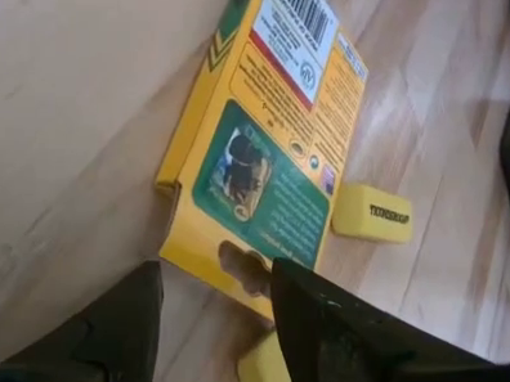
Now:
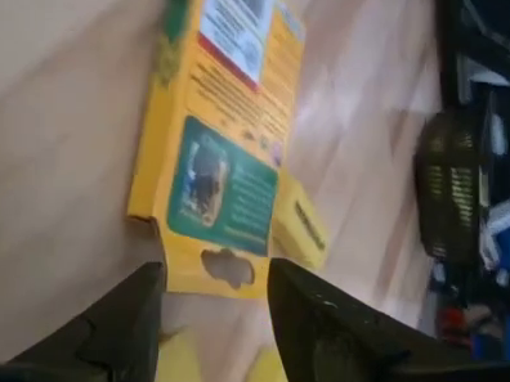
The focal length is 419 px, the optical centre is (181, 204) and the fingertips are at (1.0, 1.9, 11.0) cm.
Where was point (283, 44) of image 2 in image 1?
[343, 76]
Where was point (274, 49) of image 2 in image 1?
[333, 78]
